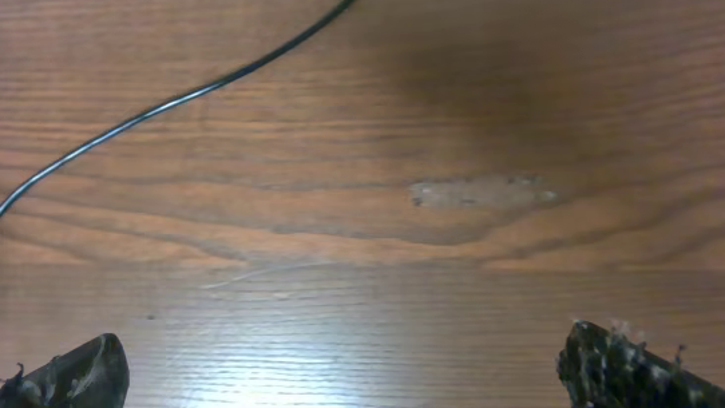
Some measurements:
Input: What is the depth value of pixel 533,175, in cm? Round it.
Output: Approx. 26 cm
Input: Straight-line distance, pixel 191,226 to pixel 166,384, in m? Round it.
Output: Approx. 0.10 m
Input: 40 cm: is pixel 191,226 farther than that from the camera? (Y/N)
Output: N
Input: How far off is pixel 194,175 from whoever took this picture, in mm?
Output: Approx. 264 mm
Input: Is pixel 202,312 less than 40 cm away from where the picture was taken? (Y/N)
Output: Y
